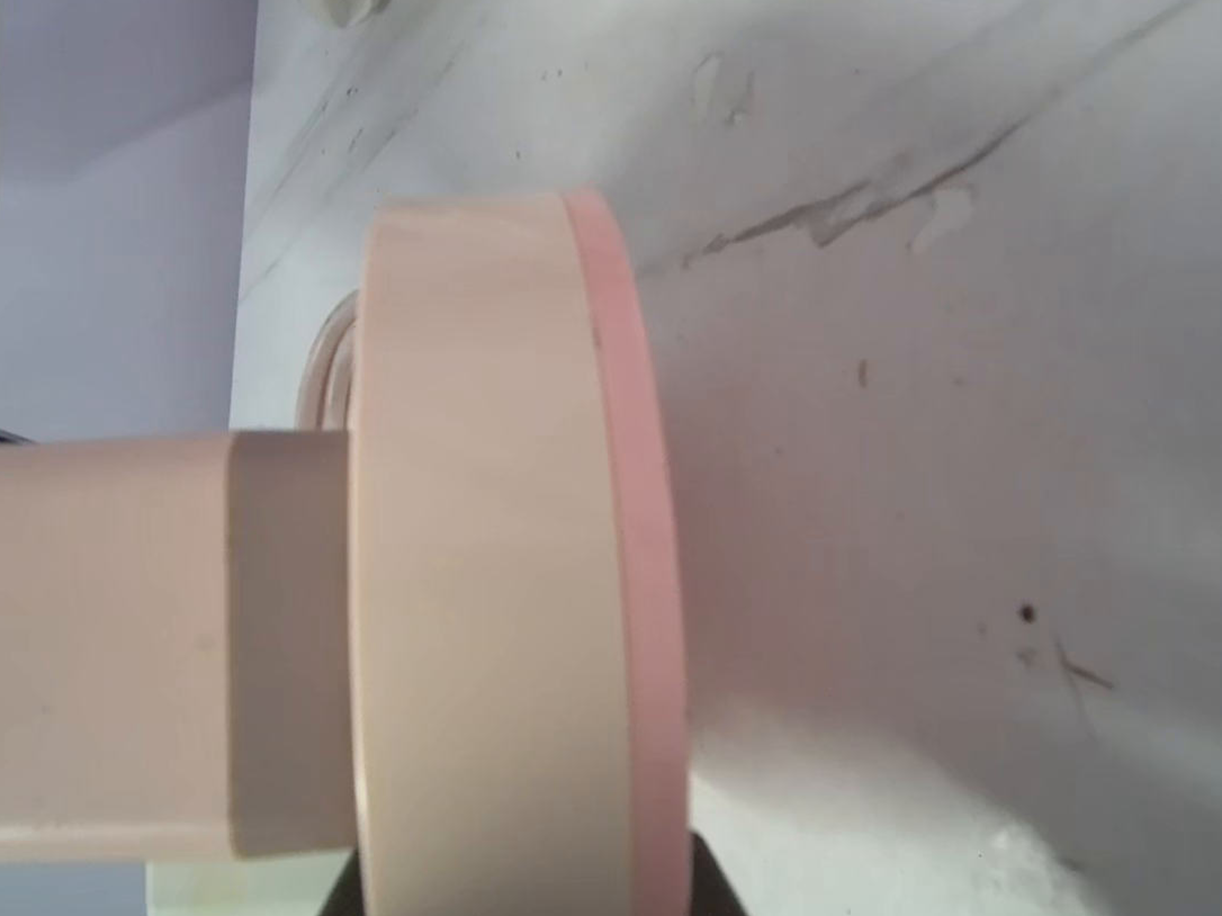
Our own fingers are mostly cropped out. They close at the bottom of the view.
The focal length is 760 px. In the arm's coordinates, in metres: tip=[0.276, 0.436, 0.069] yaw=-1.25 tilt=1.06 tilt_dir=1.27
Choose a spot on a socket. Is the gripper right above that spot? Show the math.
Socket: at (483, 607)
Going straight down, the gripper lands at: (798, 790)
Gap right in the image ≈ 0.023 m, ignoring height (the point only appears left of the landing spot because of the viewpoint)
Gap up in the image ≈ 0.035 m
Image right, in the arm's axes = (cos(yaw), sin(yaw)) = (cos(-1.25), sin(-1.25)) = (0.315, -0.949)
Image up, in the arm's axes = (-sin(yaw), cos(yaw)) = (0.949, 0.315)
Move = gap right · image right + gap up · image up = 0.023 · (0.315, -0.949) + 0.035 · (0.949, 0.315) = (0.040, -0.011) m
New position = tip + move = (0.276, 0.436) + (0.040, -0.011) = (0.316, 0.425) m
Length of the move = √(0.040² + (-0.011)²) = 0.041 m
Lined up (within 0.02 m)? 0.041 ≥ 0.02, so no
